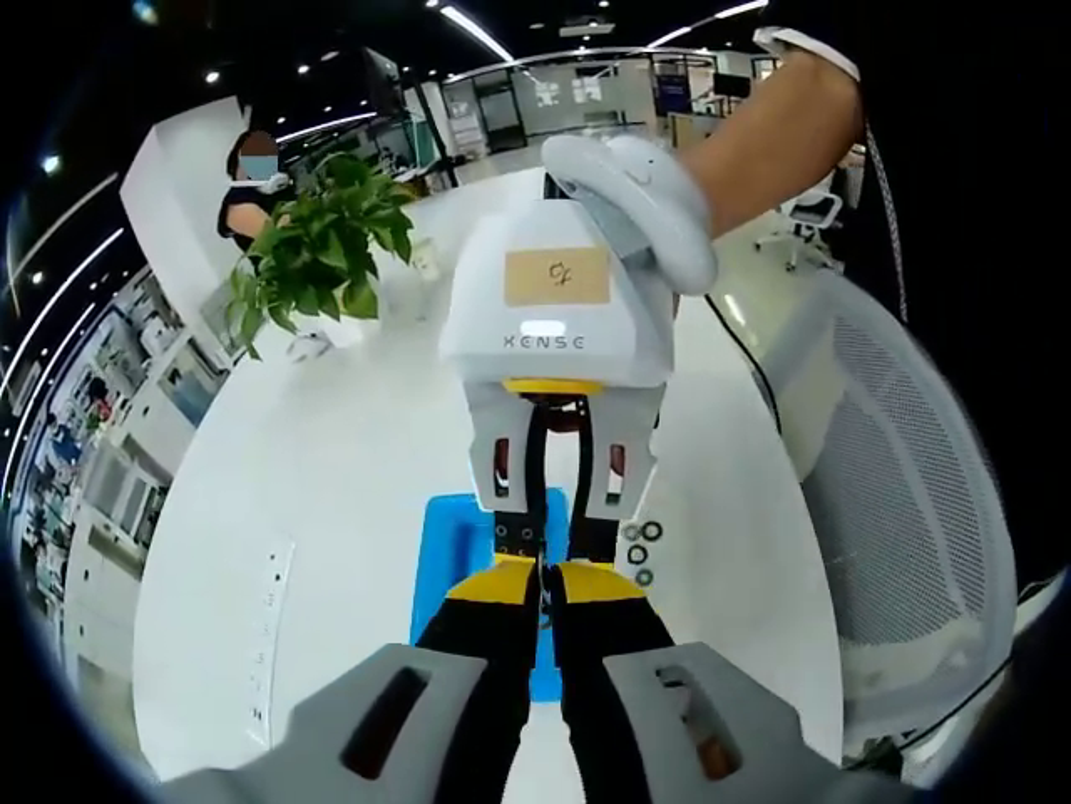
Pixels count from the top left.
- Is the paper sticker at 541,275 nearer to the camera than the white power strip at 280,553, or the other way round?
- The paper sticker, by the look of it.
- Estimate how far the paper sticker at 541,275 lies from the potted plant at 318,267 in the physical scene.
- That's roughly 513 mm.
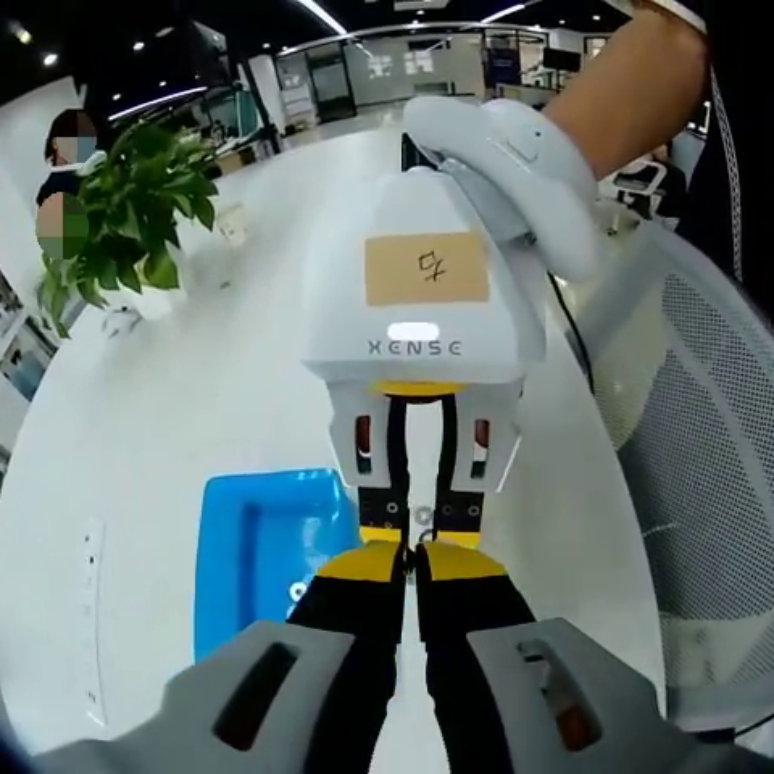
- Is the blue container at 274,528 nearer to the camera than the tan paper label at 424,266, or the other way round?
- The tan paper label, by the look of it.
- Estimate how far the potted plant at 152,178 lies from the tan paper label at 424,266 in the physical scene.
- That's roughly 537 mm.
